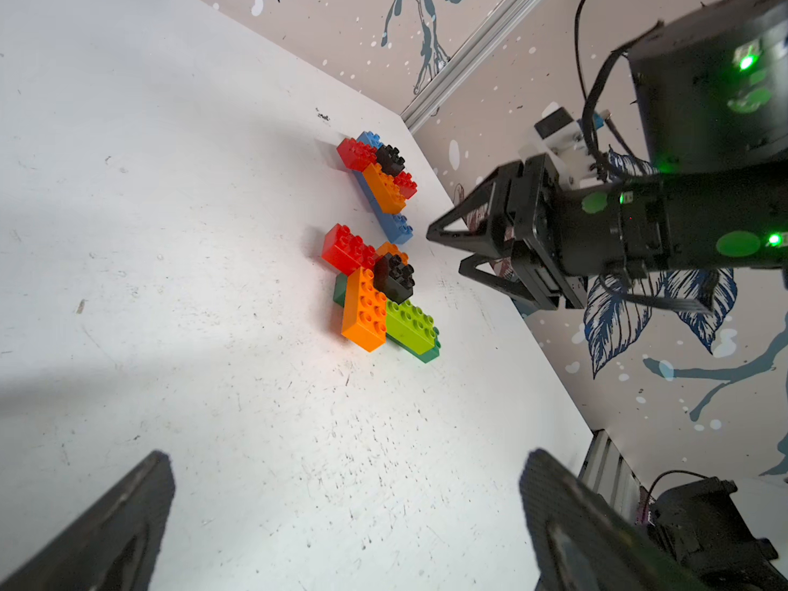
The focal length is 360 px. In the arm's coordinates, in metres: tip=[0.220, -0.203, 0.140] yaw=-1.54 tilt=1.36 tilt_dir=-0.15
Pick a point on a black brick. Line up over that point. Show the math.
Black brick: at (395, 278)
Going straight down, the gripper lands at: (160, 557)
Gap right in the picture ≈ 0.113 m
Gap up in the picture ≈ 0.191 m
Picture right, in the arm's axes = (cos(yaw), sin(yaw)) = (cos(-1.54), sin(-1.54)) = (0.031, -1.000)
Picture up, in the arm's axes = (-sin(yaw), cos(yaw)) = (1.000, 0.031)
Move = gap right × picture right + gap up × picture up = 0.113 × (0.031, -1.000) + 0.191 × (1.000, 0.031) = (0.195, -0.107) m
Goal = tip + move = (0.220, -0.203) + (0.195, -0.107) = (0.415, -0.310) m
Length of the move = √(0.195² + (-0.107)²) = 0.222 m
Lined up before moving (within 0.02 m)? 0.222 ≥ 0.02, so no
